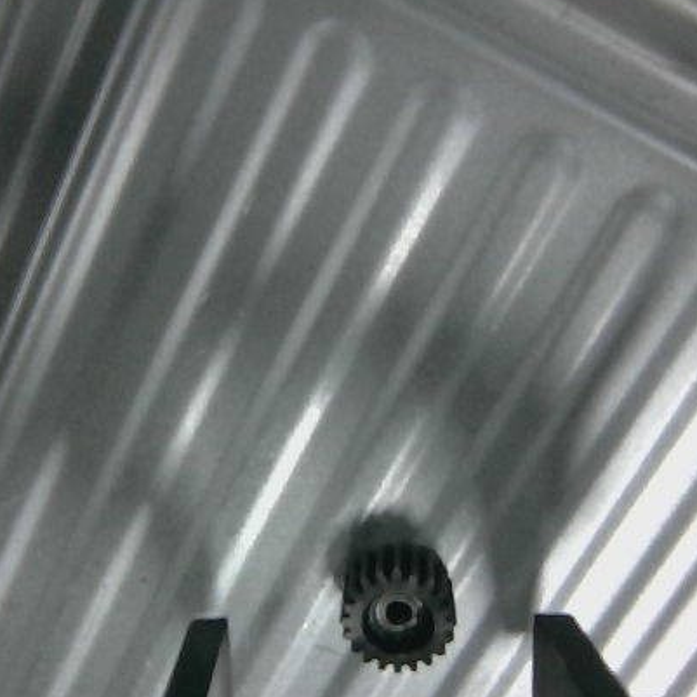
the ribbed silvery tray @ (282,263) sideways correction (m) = left by 0.019
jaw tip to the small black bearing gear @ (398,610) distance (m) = 0.014
